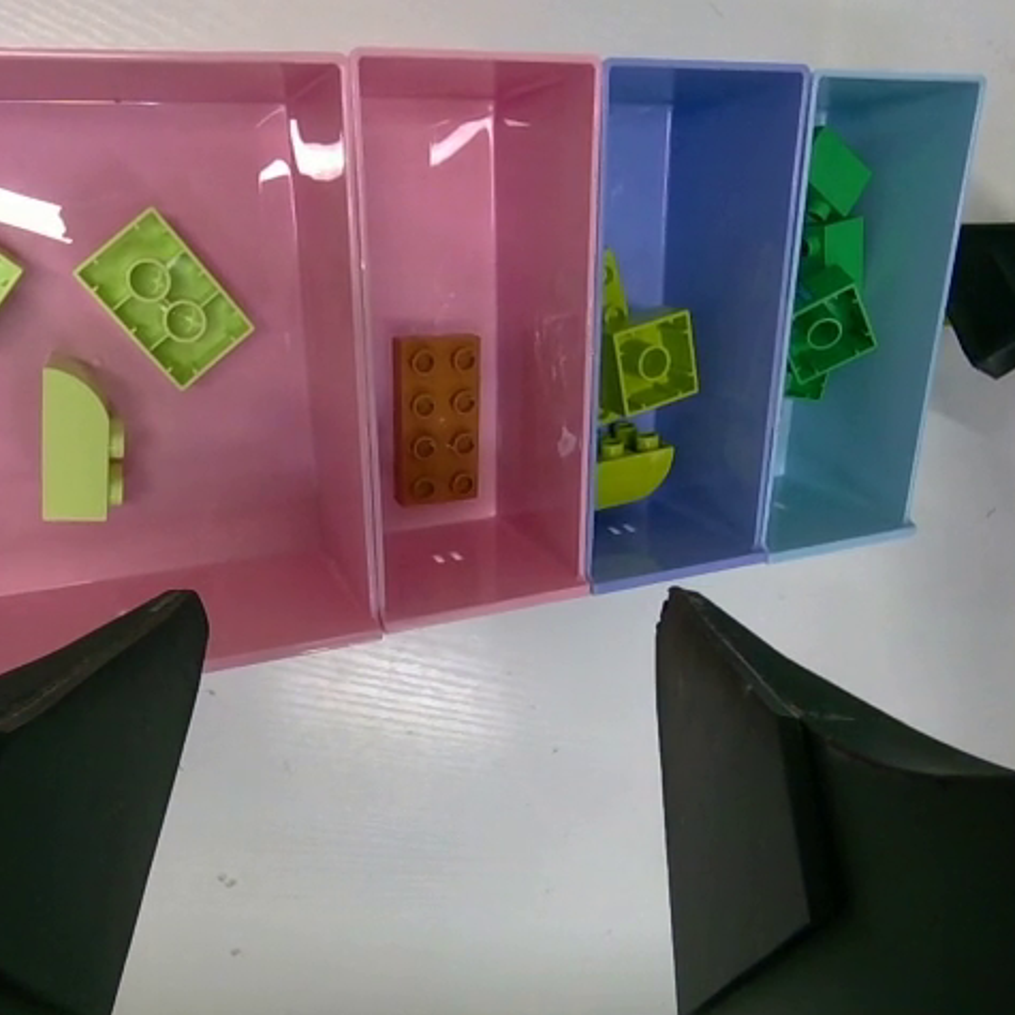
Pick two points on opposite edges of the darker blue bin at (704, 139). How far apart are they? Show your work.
Real size ≈ 16.6 cm
Opposite edges: (687, 573), (708, 64)
Size in the image = √((708 − 687)² + (573 − 64)²) = 509 px
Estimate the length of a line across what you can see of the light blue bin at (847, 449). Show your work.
Real size ≈ 16.6 cm
Opposite edges: (849, 545), (899, 75)
Size in the image = √((899 − 849)² + (545 − 75)²) = 473 px
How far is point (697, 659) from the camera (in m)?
0.118
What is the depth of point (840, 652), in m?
0.450
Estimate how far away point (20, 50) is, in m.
0.197
